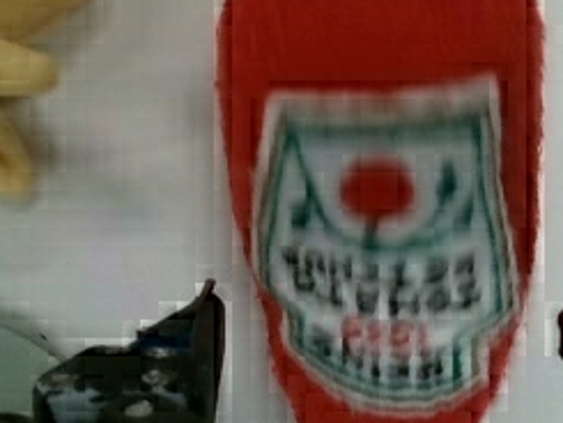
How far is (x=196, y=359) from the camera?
12.1cm

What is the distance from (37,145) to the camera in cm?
18.8

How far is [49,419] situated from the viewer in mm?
105

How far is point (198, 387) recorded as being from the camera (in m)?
0.116

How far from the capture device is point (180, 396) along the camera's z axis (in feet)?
0.358

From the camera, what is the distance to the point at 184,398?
0.110 metres
